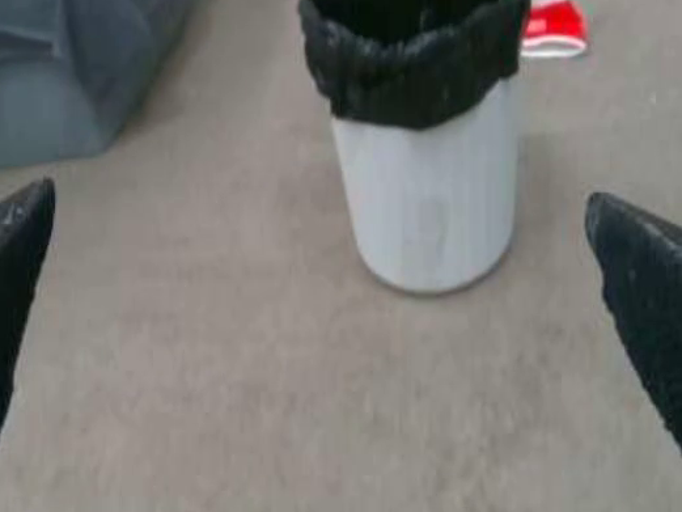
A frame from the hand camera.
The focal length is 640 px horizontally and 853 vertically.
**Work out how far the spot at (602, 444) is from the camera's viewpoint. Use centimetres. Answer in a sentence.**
In camera coordinates, the spot at (602, 444) has a depth of 61.8 centimetres.

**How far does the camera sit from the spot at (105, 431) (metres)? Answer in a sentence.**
Along the camera's viewing axis, the spot at (105, 431) is 0.711 metres out.

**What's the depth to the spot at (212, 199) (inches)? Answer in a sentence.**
In camera coordinates, the spot at (212, 199) has a depth of 38.3 inches.

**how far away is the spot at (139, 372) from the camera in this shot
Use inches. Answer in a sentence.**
The camera is separated from the spot at (139, 372) by 30.0 inches.

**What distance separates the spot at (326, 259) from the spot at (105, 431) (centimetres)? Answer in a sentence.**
The actual distance between the spot at (326, 259) and the spot at (105, 431) is close to 31.4 centimetres.

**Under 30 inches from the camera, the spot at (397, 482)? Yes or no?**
yes

